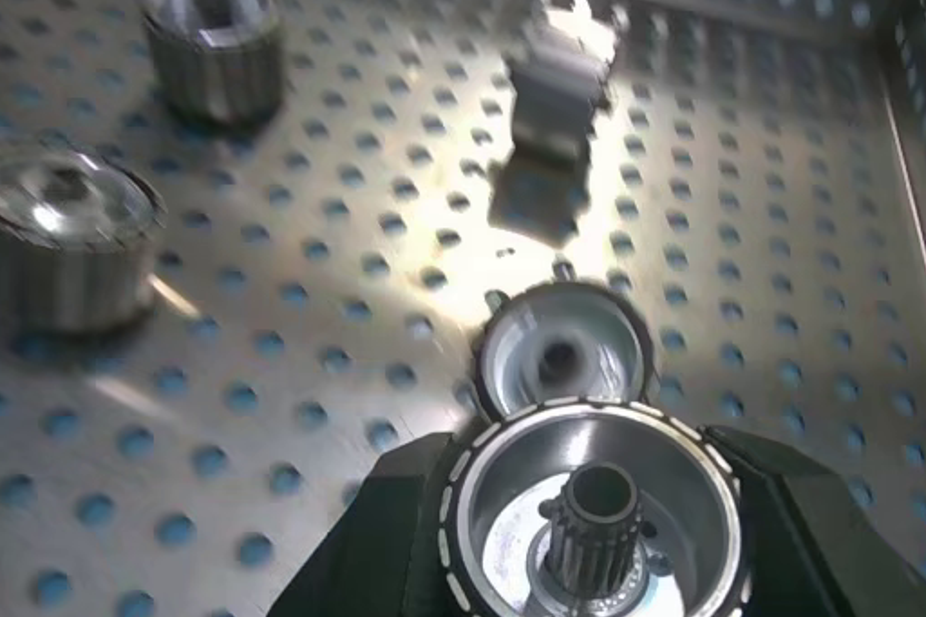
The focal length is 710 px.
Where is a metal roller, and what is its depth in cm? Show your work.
Pixel: (590, 560)
Opposite edges: (448, 585), (743, 542)
Size in pixels = √((743 - 448)² + (585 - 542)²) = 298 px
Physical size ≈ 3.5 cm
Distance from the camera = focal length × physical size / size in pixels = 710 × 3.5 / 298 = 8.3 cm
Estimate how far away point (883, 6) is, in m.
0.27
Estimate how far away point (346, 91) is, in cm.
21.6
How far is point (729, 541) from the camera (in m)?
0.09
